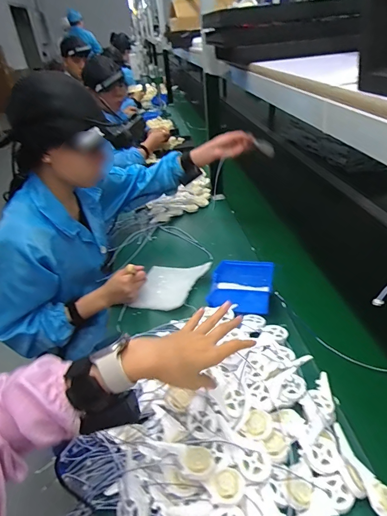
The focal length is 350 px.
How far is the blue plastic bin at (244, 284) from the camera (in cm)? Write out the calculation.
Edges: (210, 288), (272, 288)
True span ≈ 13.7 cm
Span in pixels = 272 - 210 = 62 px
Distance from the camera = focal length · true span / span in pixels = 350 · 13.7 / 62 = 77.3 cm
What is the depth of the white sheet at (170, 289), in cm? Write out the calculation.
Edges: (129, 306), (211, 262)
True span ≈ 22.6 cm
Span in pixels = √((211 - 129)² + (306 - 262)²) = 93 px
Distance from the camera = focal length · true span / span in pixels = 350 · 22.6 / 93 = 85.1 cm
